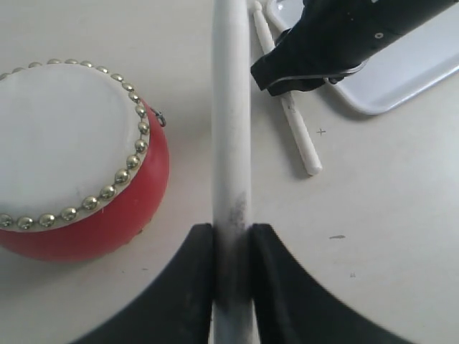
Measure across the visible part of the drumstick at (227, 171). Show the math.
Actual span ~ 1.2 cm
Endpoints: (213, 172), (251, 171)
Span in pixels = sqrt((251 - 213)**2 + (172 - 171)**2) = 38 px
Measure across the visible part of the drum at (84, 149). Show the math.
Actual span ~ 13.7 cm
Endpoints: (84, 61), (84, 259)
Span in pixels = 259 - 61 = 198 px
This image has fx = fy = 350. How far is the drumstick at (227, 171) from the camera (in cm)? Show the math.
Depth = focal length * actual span / span in pixels = 350 * 1.2 / 38 = 11.1 cm
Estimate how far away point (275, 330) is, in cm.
7.1
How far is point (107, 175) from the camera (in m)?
0.211
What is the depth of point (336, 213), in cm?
31.8
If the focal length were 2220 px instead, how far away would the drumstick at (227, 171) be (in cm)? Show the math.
Depth = focal length * actual span / span in pixels = 2220 * 1.2 / 38 = 70.1 cm
